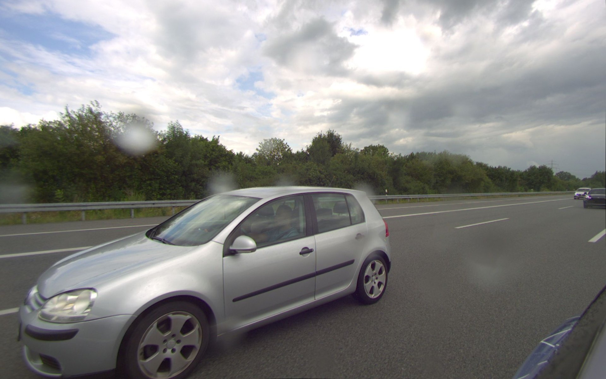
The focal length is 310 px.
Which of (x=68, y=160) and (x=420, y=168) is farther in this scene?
(x=420, y=168)

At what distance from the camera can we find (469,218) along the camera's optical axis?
48.4 feet

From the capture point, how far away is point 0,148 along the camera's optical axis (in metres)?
21.8

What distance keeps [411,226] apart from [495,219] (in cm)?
524

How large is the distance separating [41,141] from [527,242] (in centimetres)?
2617

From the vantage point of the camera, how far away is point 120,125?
85.2 ft

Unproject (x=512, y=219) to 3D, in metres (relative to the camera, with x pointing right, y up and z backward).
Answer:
(9.83, -1.46, -14.41)

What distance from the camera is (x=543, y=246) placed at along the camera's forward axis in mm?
7848

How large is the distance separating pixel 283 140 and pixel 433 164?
87.7ft

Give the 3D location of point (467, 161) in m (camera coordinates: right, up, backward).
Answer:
(32.62, 4.52, -60.63)

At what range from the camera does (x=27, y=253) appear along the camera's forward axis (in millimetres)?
6817

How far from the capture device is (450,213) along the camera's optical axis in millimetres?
17317

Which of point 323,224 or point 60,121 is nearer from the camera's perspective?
point 323,224

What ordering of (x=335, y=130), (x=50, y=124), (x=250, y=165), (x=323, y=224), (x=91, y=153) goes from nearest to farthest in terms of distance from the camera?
(x=323, y=224) < (x=50, y=124) < (x=91, y=153) < (x=250, y=165) < (x=335, y=130)

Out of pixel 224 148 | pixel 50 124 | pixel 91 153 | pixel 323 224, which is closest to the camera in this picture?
pixel 323 224

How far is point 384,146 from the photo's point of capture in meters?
64.2

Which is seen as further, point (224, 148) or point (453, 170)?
point (453, 170)

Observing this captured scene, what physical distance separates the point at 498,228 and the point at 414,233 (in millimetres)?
3629

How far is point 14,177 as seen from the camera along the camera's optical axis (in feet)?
65.1

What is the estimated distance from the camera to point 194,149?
102 feet

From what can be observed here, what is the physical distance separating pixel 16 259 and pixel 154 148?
18.3 m

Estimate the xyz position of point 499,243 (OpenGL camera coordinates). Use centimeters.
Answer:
(526, -144, -822)

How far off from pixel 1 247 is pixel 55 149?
736 inches
